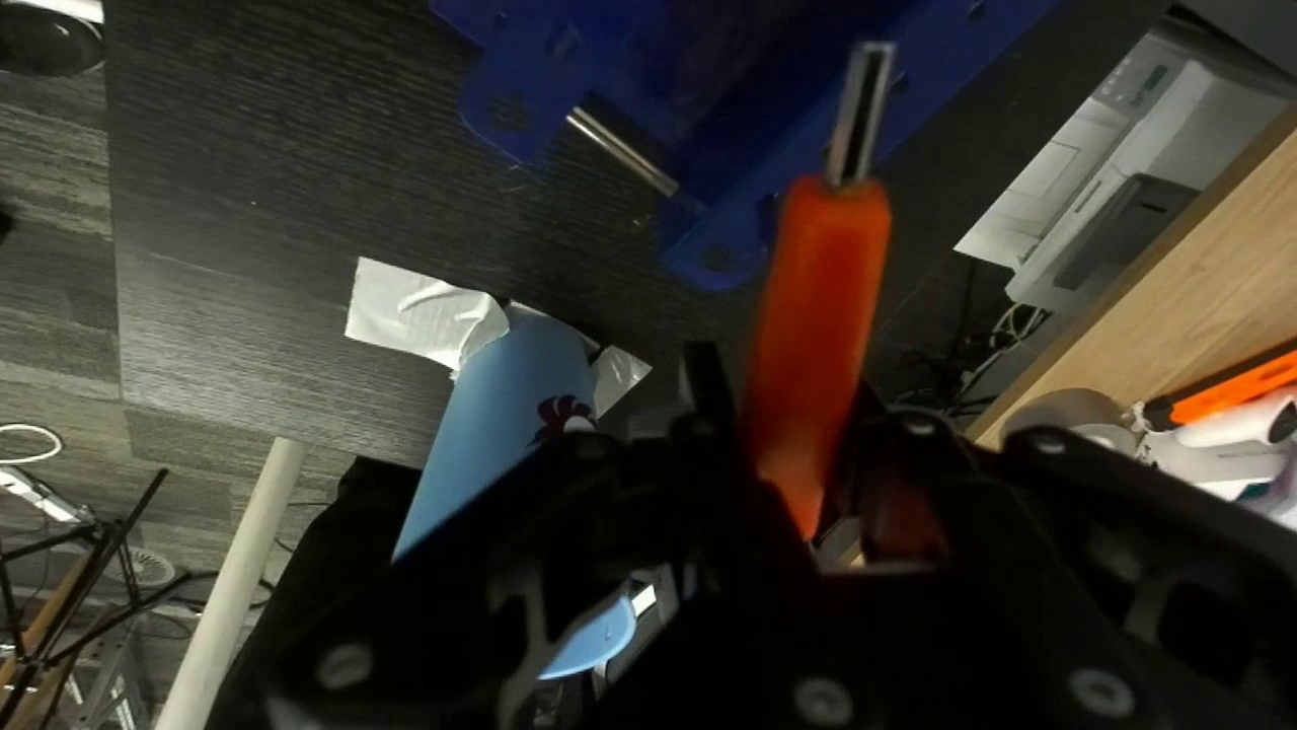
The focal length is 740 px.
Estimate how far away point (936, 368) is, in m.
1.68
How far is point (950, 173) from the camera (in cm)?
30.6
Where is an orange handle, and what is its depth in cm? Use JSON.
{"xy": [822, 274], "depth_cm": 11.9}
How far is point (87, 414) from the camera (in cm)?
186.1
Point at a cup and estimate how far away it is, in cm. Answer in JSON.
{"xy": [506, 394], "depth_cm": 32.0}
